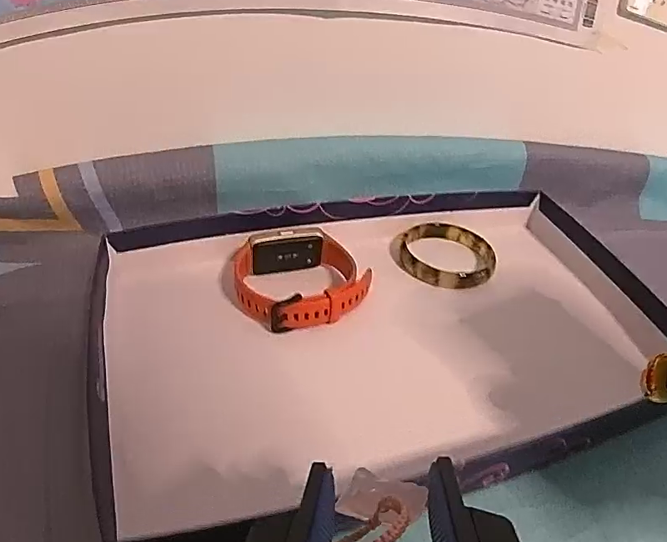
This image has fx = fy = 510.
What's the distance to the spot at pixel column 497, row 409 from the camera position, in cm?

In this image, the depth of the spot at pixel column 497, row 409 is roughly 22.4 cm.

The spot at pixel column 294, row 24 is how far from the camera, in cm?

Seen from the camera, the spot at pixel column 294, row 24 lies at a depth of 32.2 cm.

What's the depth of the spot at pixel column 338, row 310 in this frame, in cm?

The camera's distance to the spot at pixel column 338, row 310 comes out to 26.0 cm.

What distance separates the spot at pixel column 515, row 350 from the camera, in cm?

The depth of the spot at pixel column 515, row 350 is 25.8 cm.

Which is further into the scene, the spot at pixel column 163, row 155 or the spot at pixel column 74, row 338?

Comparing how far the spot at pixel column 163, row 155 and the spot at pixel column 74, row 338 are from the camera, the farther is the spot at pixel column 163, row 155.

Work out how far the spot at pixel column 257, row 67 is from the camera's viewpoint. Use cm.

Measured from the camera, the spot at pixel column 257, row 67 is 33.2 cm away.

